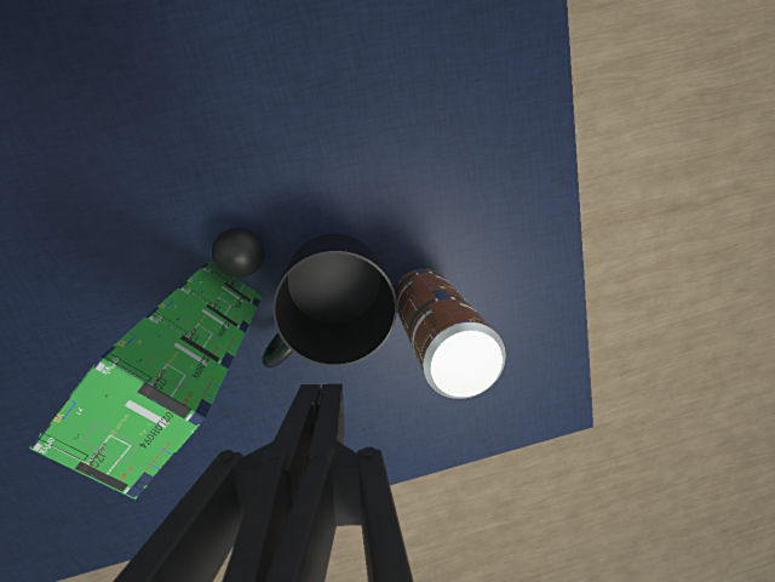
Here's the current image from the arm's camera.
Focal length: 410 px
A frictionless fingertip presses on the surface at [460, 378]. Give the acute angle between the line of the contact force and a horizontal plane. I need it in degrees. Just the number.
90
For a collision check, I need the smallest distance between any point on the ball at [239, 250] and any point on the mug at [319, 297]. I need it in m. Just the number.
0.02
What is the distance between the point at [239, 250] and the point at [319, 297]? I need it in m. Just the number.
0.08
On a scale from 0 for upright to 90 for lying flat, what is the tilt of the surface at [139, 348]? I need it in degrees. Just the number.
0
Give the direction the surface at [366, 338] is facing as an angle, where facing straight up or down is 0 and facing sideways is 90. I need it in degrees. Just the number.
89
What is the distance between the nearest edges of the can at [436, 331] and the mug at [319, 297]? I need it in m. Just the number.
0.01
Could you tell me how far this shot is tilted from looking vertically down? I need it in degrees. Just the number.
20
